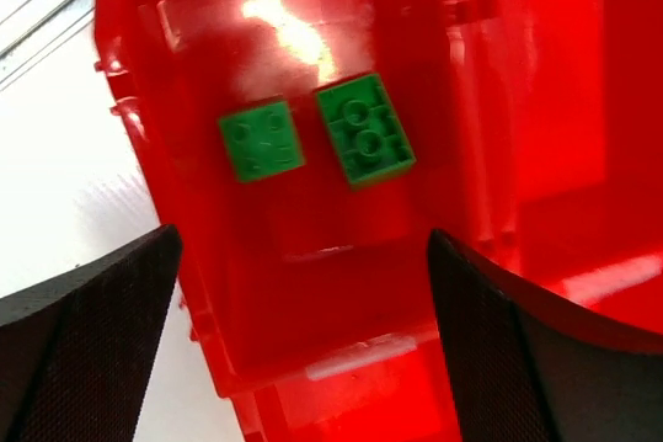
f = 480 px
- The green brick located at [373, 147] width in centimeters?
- About 3.2 cm
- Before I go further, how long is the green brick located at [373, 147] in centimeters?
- About 4.8 cm
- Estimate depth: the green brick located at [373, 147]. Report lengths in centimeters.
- About 22.5 cm
